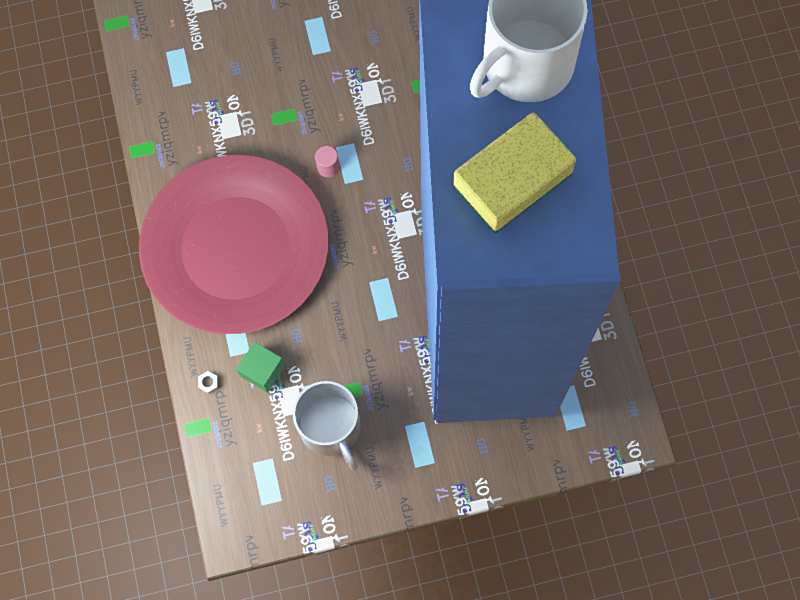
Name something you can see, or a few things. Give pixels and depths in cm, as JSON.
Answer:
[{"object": "plate", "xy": [233, 244], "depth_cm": 184.1}, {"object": "mug", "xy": [328, 420], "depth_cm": 176.6}]

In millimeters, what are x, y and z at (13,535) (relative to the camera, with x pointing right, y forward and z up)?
(-694, 2332, -423)

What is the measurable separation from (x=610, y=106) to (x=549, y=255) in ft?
4.70

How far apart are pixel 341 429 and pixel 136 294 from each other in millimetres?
833

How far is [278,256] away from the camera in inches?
72.24

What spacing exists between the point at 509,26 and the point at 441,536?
1.27m

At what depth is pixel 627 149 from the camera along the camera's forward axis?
2.52 meters

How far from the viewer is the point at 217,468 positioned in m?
1.75

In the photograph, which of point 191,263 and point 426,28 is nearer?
point 426,28

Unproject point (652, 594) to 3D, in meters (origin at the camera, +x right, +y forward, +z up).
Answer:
(0.443, 2.281, -0.517)

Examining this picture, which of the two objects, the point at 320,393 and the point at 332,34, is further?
the point at 332,34

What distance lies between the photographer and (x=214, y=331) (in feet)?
5.85

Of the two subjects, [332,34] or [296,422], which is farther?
[332,34]

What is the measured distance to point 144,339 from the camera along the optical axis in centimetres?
243.2

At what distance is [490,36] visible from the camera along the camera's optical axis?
1.17 metres

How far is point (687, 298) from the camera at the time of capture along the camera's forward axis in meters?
2.44

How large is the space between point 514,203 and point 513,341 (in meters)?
0.24

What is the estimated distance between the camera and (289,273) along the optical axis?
71.81 inches
